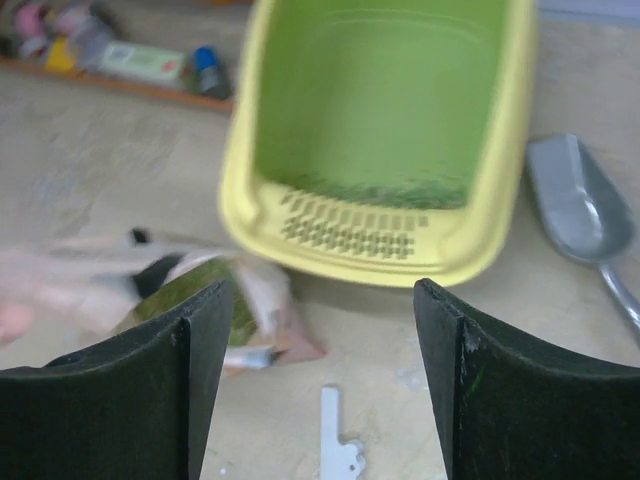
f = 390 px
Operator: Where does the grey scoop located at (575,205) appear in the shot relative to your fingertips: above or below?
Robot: above
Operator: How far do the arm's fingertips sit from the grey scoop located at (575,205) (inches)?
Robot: 15.4 in
